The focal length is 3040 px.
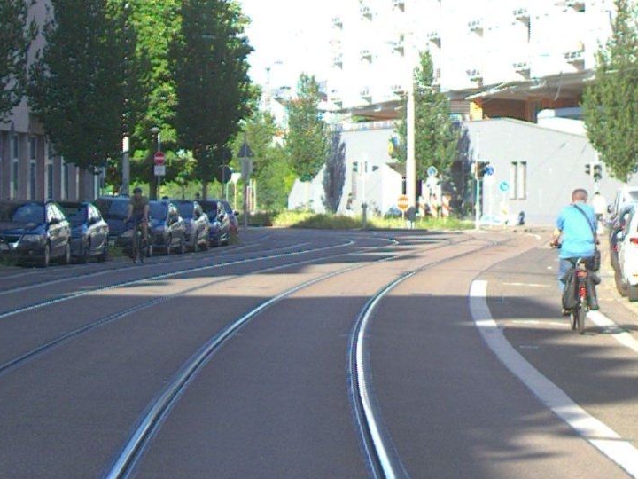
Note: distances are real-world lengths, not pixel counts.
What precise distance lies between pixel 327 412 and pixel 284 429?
4.25ft

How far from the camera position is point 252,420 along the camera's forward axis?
20.4 metres

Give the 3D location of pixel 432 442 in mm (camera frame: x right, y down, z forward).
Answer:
(698, 1238, 18696)

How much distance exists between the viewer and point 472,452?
18111 millimetres

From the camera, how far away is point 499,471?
16.9 meters

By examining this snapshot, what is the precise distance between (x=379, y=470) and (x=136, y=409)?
4752mm

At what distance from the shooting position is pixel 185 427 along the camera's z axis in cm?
1956

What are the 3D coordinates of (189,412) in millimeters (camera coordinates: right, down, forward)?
(-903, 1194, 21096)

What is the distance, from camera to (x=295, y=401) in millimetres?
22224

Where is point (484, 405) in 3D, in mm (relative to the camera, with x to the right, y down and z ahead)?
(1201, 1199, 22157)

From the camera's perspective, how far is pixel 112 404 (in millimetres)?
21541

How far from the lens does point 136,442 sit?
18.4 m

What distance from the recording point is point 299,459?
1750cm

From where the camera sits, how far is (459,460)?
17.7 meters
